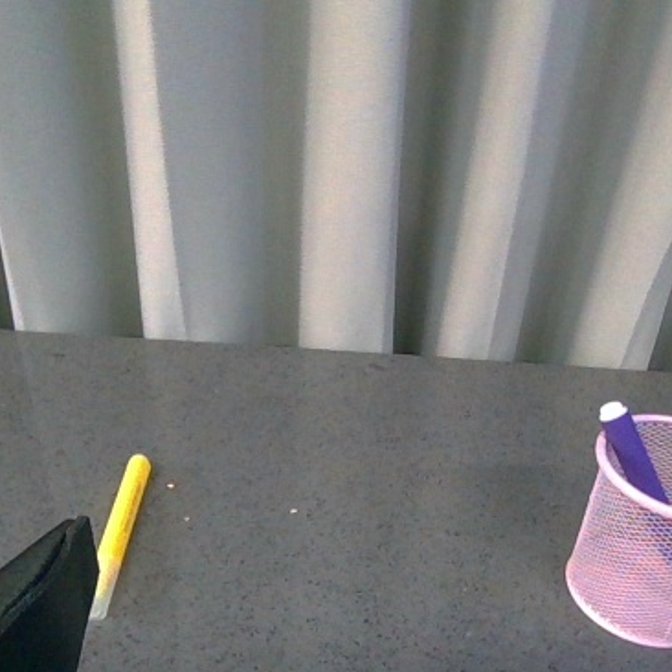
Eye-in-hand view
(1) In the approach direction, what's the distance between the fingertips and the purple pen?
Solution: 24.5 centimeters.
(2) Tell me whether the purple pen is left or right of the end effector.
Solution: Right.
